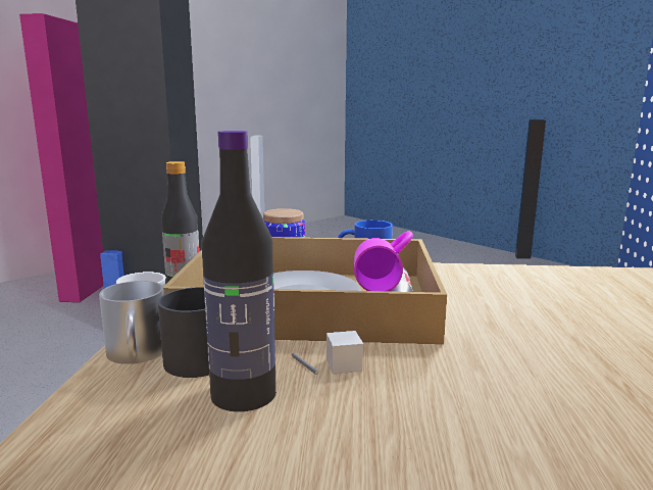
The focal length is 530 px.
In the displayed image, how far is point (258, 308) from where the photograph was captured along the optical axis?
56.3 centimetres

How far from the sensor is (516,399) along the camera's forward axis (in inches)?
24.08

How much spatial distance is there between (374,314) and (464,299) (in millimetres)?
246

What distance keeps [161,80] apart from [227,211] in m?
1.688

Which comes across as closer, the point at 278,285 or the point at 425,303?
the point at 425,303

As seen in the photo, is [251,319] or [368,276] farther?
[368,276]

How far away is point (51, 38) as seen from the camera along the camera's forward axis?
2.342 metres

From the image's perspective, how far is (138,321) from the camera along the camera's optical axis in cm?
67.9

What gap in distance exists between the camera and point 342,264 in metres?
1.033

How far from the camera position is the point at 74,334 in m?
2.278

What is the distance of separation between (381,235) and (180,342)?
1.647 ft

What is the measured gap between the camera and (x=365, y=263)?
2.857 ft

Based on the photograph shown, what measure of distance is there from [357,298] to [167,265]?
36.1 cm

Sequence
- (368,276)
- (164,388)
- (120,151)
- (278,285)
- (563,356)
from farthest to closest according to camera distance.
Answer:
1. (120,151)
2. (278,285)
3. (368,276)
4. (563,356)
5. (164,388)

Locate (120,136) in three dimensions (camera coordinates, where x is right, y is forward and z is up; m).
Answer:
(-0.813, 2.098, 0.430)

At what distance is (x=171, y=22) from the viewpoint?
6.856ft

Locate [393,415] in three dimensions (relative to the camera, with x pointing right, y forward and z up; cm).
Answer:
(7.3, 57.9, -18.7)

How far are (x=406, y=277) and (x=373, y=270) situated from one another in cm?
5.7

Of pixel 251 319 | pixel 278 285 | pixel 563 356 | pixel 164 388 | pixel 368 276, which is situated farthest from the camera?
pixel 278 285

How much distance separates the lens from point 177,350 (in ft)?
2.132

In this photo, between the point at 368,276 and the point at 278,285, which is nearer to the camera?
the point at 368,276

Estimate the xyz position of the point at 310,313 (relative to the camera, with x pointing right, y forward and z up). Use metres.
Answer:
(-0.022, 0.749, -0.097)

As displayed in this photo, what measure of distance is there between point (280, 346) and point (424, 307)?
0.686ft
